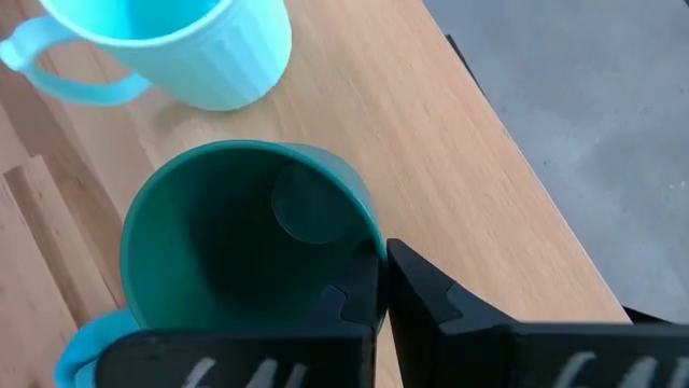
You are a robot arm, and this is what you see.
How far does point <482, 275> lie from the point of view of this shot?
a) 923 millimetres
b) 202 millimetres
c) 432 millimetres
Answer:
b
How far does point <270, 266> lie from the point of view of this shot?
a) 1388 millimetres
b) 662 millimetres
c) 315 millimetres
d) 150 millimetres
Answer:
d
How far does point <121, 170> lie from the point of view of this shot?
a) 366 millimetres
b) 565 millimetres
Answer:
a
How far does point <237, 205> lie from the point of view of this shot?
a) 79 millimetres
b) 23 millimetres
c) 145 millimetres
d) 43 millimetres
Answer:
c
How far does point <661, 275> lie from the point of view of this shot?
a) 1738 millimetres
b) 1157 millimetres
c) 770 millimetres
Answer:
b
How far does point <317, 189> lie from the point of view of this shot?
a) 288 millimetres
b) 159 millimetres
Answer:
b
